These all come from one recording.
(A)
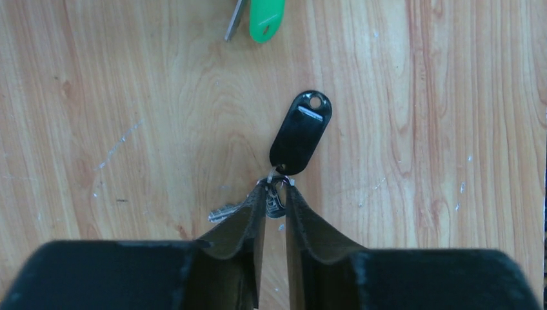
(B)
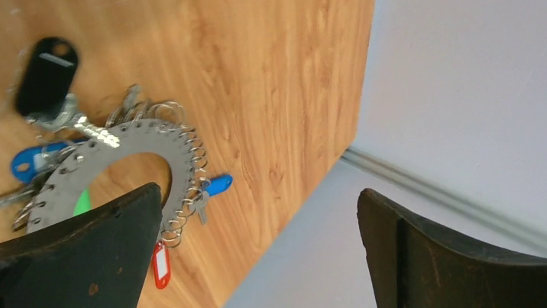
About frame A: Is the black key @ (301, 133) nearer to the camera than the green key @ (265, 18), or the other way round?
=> the green key
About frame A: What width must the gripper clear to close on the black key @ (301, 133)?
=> 23 mm
